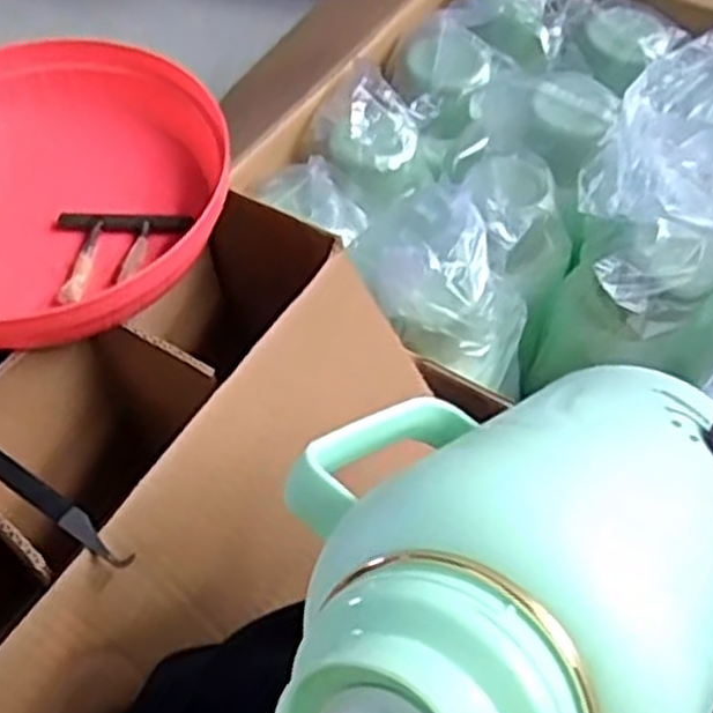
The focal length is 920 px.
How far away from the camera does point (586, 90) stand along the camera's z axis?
0.86 m

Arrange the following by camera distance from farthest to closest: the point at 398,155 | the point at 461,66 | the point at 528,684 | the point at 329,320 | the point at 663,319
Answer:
the point at 461,66 > the point at 398,155 > the point at 663,319 > the point at 329,320 > the point at 528,684

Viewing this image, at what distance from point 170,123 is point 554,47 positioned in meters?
0.50

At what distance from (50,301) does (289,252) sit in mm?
150

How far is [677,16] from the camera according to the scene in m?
0.96

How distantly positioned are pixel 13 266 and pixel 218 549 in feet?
0.69

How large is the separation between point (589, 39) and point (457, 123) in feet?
0.55

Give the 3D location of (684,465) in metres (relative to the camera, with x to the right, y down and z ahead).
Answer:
(0.118, 0.039, 0.330)

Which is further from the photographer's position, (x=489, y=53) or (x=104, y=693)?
(x=489, y=53)

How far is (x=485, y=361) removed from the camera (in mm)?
734

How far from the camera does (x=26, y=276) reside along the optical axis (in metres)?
0.54

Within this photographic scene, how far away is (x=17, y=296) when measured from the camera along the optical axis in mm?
533

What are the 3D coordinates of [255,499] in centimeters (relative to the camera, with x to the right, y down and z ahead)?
(-5.5, 7.9, 50.5)

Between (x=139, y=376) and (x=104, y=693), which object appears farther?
(x=139, y=376)

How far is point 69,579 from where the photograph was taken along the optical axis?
0.43 m

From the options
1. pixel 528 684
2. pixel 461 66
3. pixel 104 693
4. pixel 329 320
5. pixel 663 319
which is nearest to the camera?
pixel 528 684

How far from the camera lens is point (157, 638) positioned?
1.500 feet

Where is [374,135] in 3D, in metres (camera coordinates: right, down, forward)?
(0.016, -0.195, 0.823)

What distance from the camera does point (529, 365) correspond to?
33.73 inches

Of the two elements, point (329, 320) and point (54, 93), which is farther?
point (54, 93)

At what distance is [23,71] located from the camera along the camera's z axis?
602 millimetres

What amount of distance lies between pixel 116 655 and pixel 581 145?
24.17 inches

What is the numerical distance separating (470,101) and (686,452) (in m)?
0.62
